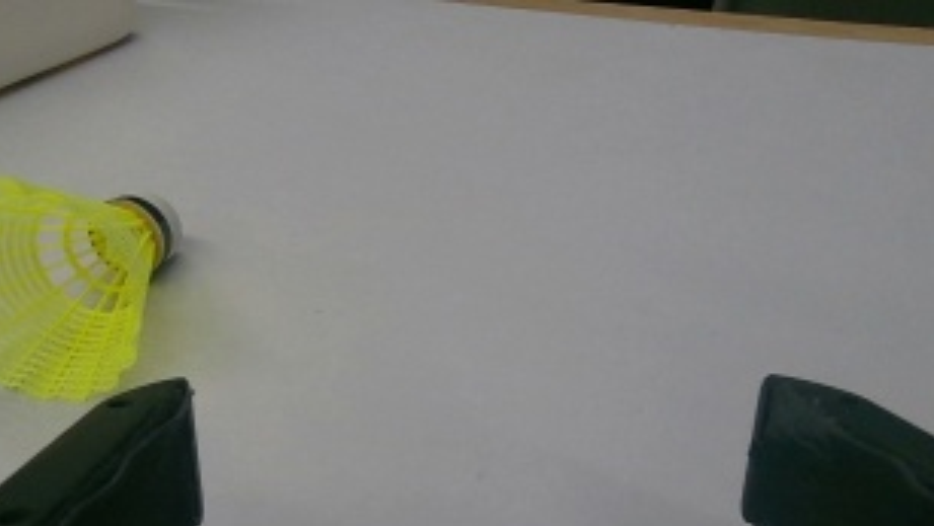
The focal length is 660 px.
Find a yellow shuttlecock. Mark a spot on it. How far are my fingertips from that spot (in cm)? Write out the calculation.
Where the fingertips would meet: pixel (468, 403), depth ≈ 11.2 cm
Yellow shuttlecock: pixel (38, 259), depth ≈ 20.3 cm
Ahead = object depth - fingertip depth = 20.3 - 11.2 = 9.1 cm
Right of the fingertips ≈ -12.5 cm
Down from the fingertips ≈ -3.9 cm
Distance = √(ahead² + right² + down²) = √(9.1² + (-12.5)² + (-3.9)²) = 15.9 cm
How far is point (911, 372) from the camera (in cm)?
17.8
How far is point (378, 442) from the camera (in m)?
0.17
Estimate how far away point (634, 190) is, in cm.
25.6
